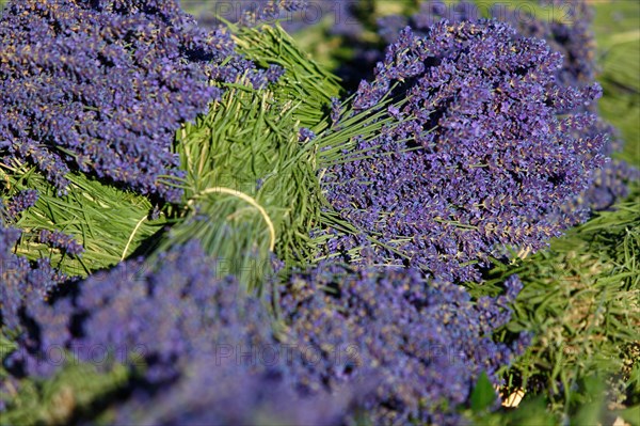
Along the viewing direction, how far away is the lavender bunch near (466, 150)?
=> It's about 81.8 centimeters away.
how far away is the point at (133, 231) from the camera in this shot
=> Its depth is about 80.1 centimeters.
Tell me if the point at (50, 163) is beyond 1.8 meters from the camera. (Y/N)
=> N
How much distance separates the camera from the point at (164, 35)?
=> It's roughly 78.5 centimeters from the lens.
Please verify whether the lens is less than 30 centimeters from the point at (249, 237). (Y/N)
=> N
